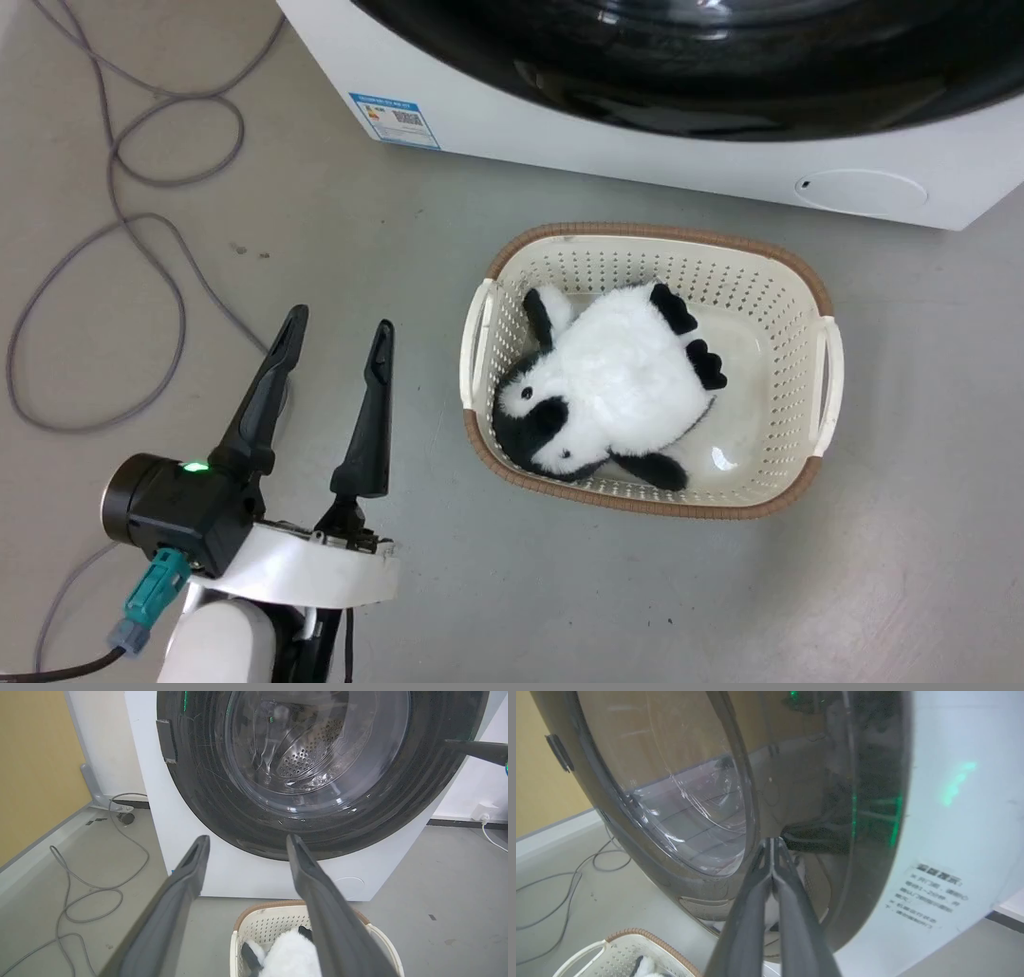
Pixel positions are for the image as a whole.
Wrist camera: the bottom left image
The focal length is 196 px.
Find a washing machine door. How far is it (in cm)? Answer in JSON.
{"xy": [317, 826], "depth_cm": 41.4}
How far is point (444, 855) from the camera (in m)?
0.850
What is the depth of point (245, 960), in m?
0.452
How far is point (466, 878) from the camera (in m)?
0.748
